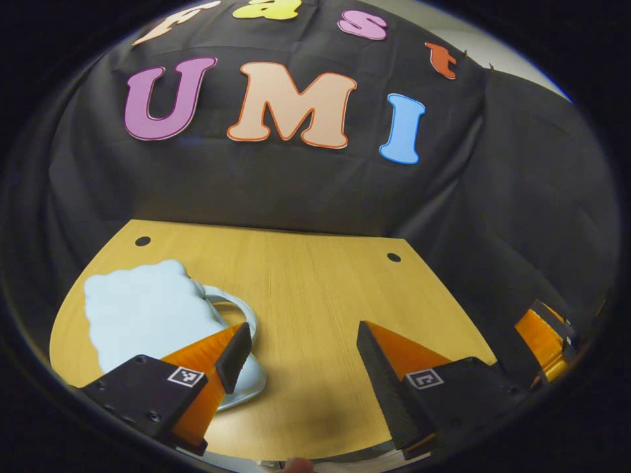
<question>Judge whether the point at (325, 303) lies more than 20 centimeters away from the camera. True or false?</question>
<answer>True</answer>
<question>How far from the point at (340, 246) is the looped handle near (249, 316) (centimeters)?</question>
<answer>Approx. 46.1 centimeters</answer>
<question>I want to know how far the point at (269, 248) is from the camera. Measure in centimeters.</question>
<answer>Approx. 63.9 centimeters</answer>
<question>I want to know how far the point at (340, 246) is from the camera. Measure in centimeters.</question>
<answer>Approx. 73.4 centimeters</answer>
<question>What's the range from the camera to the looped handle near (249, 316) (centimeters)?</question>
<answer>Approx. 34.2 centimeters</answer>
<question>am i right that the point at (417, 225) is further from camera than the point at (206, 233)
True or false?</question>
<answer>True</answer>
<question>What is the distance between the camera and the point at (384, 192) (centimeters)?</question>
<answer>Approx. 69.0 centimeters</answer>
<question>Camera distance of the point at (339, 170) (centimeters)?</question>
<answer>Approx. 62.4 centimeters</answer>
